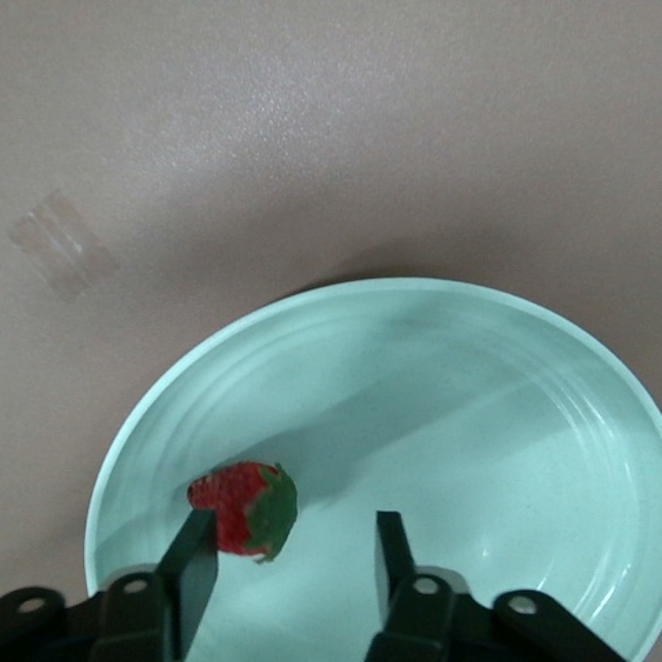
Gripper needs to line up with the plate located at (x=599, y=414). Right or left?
right
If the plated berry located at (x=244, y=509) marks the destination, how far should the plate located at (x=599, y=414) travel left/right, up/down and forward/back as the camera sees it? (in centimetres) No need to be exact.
12 left, 3 down and 1 back
